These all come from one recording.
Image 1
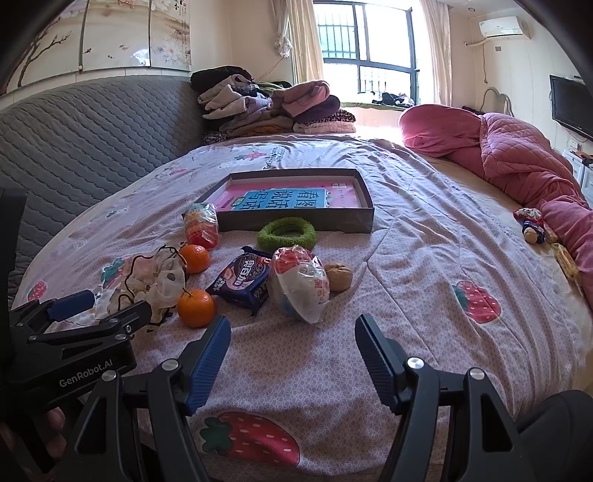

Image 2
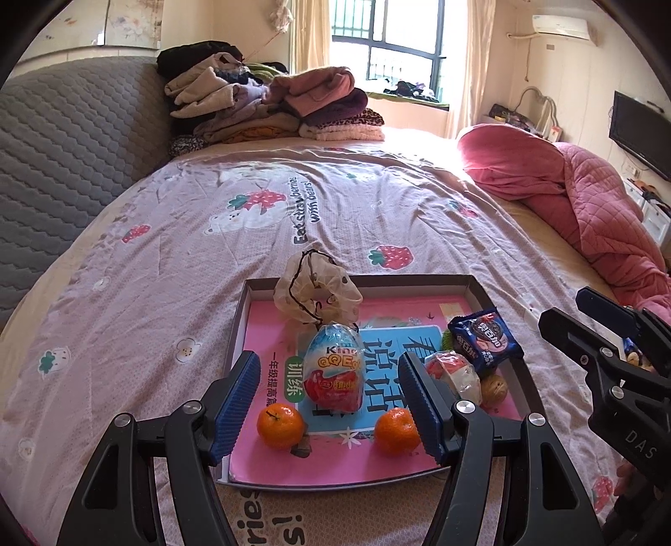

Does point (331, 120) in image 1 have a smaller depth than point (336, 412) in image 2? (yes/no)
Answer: no
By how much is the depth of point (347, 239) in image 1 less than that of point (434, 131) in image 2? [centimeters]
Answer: 218.0cm
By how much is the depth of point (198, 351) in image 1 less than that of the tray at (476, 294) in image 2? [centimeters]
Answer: 23.2cm
